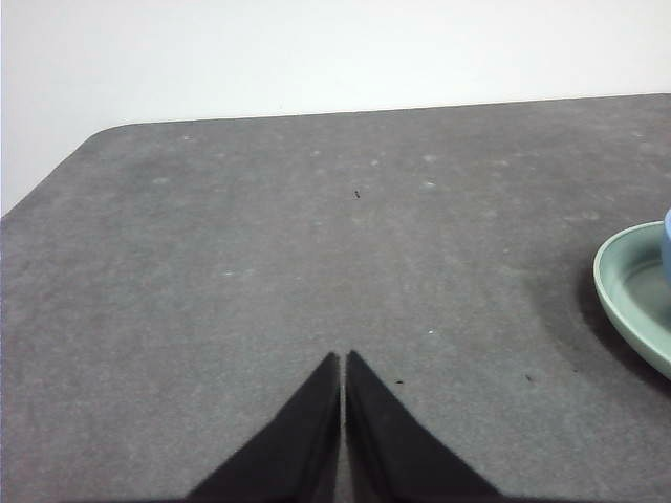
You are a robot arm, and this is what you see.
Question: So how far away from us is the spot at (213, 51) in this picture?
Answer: Its depth is about 64.3 cm.

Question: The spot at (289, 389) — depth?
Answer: The depth is 26.8 cm.

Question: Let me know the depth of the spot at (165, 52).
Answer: I'd say 63.9 cm.

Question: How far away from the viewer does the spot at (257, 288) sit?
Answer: Maybe 34.7 cm.

